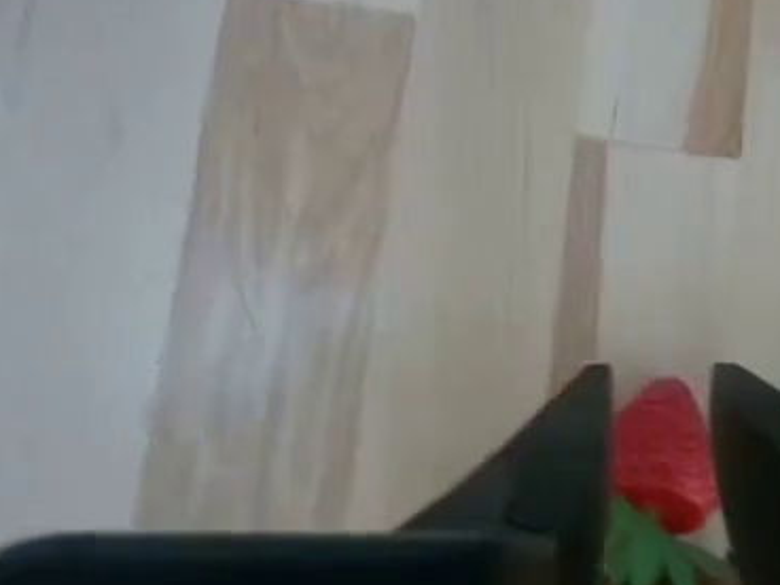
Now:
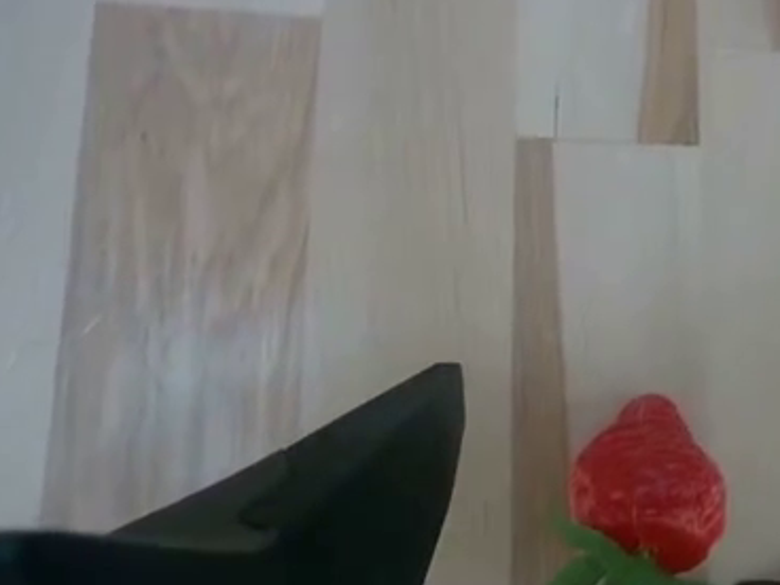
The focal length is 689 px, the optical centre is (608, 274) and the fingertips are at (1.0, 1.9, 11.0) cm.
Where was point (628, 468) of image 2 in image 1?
[646, 439]
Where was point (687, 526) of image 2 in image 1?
[691, 495]
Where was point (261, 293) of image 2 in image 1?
[342, 258]
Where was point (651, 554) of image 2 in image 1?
[657, 514]
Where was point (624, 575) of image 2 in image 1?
[633, 530]
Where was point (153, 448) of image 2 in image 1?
[243, 376]
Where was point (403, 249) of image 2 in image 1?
[468, 229]
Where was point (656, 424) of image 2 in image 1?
[673, 405]
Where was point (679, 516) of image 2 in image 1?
[685, 485]
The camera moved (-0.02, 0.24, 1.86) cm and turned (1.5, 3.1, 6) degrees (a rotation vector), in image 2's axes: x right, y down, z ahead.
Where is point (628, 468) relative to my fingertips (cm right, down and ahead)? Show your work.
In image 1: (646, 439)
Lens distortion: small
Corrected for the turn = (646, 439) rotated by (-1.5, -3.1, -6) degrees = (627, 455)
Parallax in y = 455 − 468 = -13 px
Pixels from centre = 455 − 274 = 181 px
Depth = (focal length × move down − pixels from centre × move ahead) ÷ parallax = (689 × 0.24 − 181 × 1.86) ÷ (-13) = (165.36 − 336.66) ÷ (-13) = -171.3 ÷ (-13) = 13.2 cm
Right of the camera = (x − centre x) × depth ÷ focal length = (628 − 608) × 13.2 ÷ 689 = 0.4 cm
Down from the camera = (y − centre y) × depth ÷ focal length = (468 − 274) × 13.2 ÷ 689 = 3.7 cm
From the fingertips = (right, down, depth) − fingertips = (0.4, 3.7, 13.2) − (1.0, 1.9, 11.0) = (-0.6, 1.8, 2.2) cm
Between the fingers? no
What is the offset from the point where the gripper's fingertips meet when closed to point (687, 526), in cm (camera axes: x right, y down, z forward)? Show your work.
In image 1: (691, 495)
Lens distortion: small, but the parallax is too slight for a reliable depth
Depth by eye ≈ 12.3 cm
Right of the camera = (x − centre x) × depth ÷ focal length = (687 − 608) × 12.3 ÷ 689 = 1.4 cm
Down from the camera = (y − centre y) × depth ÷ focal length = (526 − 274) × 12.3 ÷ 689 = 4.5 cm
From the fingertips = (right, down, depth) − fingertips = (1.4, 4.5, 12.3) − (1.0, 1.9, 11.0) = (0.4, 2.6, 1.3) cm
Between the fingers? no
